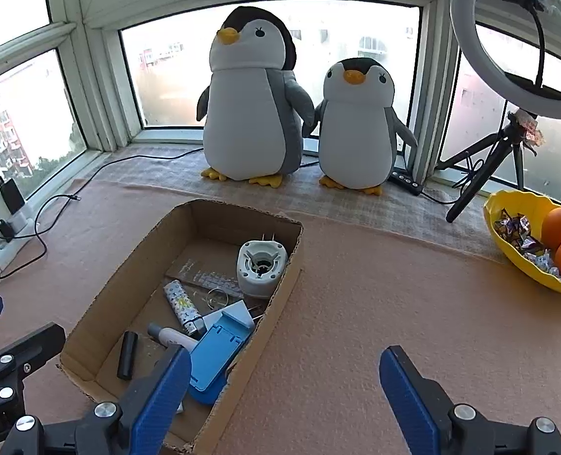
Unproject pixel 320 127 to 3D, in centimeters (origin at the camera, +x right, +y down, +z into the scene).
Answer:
(6.3, -16.1, 46.9)

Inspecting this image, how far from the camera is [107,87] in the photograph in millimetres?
600

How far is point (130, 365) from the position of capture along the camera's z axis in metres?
0.262

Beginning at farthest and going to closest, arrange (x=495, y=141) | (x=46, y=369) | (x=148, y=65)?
(x=148, y=65), (x=495, y=141), (x=46, y=369)

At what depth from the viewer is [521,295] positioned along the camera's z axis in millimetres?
315

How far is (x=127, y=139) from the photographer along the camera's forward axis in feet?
2.338

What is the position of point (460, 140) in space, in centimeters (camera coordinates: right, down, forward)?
(32.3, -16.8, 47.4)

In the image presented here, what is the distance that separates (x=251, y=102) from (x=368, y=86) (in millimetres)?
176

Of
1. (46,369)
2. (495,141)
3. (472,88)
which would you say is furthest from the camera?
(472,88)

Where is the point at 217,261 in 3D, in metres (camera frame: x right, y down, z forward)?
(-0.079, 0.042, 0.379)

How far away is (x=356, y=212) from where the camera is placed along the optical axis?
0.453m

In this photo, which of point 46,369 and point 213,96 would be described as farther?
point 213,96

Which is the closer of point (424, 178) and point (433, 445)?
point (433, 445)

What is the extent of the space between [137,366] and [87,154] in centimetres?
63.2

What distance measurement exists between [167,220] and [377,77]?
0.341 m

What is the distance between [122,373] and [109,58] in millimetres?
677

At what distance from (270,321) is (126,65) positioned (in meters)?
0.699

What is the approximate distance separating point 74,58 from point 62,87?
8.0 cm

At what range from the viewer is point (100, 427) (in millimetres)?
56

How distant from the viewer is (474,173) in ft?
1.361

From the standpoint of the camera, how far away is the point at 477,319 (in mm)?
298

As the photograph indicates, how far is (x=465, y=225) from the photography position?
0.427 metres
